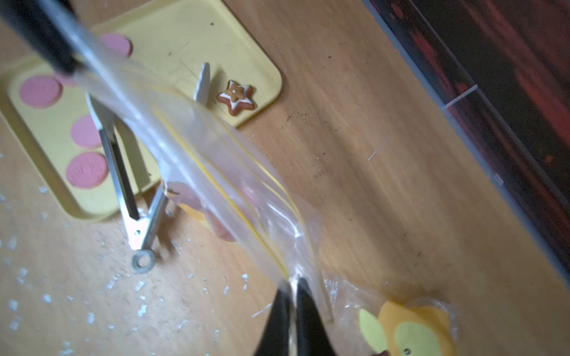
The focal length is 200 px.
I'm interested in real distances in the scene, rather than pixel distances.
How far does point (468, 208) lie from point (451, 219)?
37 mm

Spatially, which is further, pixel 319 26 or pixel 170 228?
pixel 319 26

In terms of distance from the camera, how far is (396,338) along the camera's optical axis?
0.758 feet

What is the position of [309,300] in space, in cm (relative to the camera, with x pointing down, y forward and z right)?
(4.6, 7.9, 0.8)

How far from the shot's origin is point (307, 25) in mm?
339

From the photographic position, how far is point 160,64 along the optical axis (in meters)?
0.285

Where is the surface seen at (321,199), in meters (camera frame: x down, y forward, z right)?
(0.030, 0.274, 0.045)

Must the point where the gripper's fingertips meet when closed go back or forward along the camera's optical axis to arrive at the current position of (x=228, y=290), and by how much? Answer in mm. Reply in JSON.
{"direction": "forward", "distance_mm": 139}

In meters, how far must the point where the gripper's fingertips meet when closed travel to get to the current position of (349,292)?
0.192

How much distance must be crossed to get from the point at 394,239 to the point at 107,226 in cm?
36.2

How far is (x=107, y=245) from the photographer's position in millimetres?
229

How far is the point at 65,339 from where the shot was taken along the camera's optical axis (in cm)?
20.6

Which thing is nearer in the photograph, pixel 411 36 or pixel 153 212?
pixel 153 212

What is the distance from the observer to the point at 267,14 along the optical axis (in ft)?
1.088

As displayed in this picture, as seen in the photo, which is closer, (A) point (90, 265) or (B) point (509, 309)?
(A) point (90, 265)

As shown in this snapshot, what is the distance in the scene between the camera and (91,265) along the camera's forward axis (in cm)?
22.3

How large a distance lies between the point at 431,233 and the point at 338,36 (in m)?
0.329

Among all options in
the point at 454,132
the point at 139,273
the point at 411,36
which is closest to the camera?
the point at 139,273

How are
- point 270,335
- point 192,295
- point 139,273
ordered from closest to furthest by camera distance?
1. point 270,335
2. point 139,273
3. point 192,295

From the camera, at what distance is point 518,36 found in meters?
0.253

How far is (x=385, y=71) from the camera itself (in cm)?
34.1

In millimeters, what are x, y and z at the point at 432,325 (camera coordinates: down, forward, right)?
(160, 229, 165)

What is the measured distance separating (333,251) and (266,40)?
0.314 metres

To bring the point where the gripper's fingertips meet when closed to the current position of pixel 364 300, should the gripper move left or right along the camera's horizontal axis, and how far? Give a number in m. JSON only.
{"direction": "right", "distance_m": 0.094}

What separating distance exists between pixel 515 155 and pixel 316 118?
320 millimetres

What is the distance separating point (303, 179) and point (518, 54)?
32.0 centimetres

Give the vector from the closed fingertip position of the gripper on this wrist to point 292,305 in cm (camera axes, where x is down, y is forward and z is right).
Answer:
(-0.4, -1.8, 0.1)
